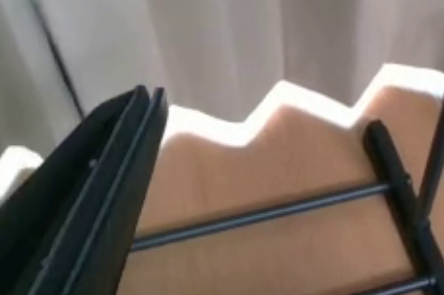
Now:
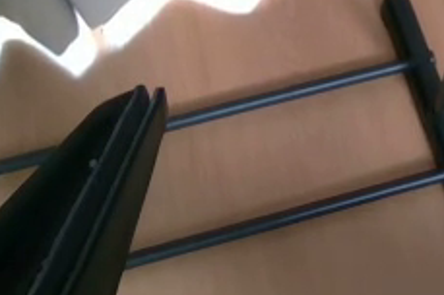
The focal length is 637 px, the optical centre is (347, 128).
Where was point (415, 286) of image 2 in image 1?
out of view
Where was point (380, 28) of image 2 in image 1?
[363, 156]
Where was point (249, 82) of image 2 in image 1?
[244, 202]
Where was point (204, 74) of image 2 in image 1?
[203, 196]
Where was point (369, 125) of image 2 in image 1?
[354, 240]
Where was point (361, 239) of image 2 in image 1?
out of view
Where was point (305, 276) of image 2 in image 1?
out of view
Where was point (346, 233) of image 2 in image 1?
out of view
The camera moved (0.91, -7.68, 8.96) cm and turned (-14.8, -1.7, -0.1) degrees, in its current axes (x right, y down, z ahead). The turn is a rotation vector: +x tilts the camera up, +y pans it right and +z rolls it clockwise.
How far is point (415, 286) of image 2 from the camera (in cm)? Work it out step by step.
Match in image 1: out of view, so can't triangulate
Depth by eye ~ 77.8 cm
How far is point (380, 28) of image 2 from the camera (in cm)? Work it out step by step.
Match in image 1: (363, 156)
Lens distortion: small
Corrected for the turn = (363, 156) rotated by (14.8, 1.7, 0.1) degrees = (383, -11)
Parallax in y = -11 - 28 = -39 px
Pixels from centre = -11 - 128 = -139 px
Depth = (focal length * move down - pixels from centre * move ahead) / parallax = (637 * (-7.68) - (-139) * 8.96) / (-39) = (-4892.16 - (-1245.44)) / (-39) = -3646.72 / (-39) = 93.5 cm
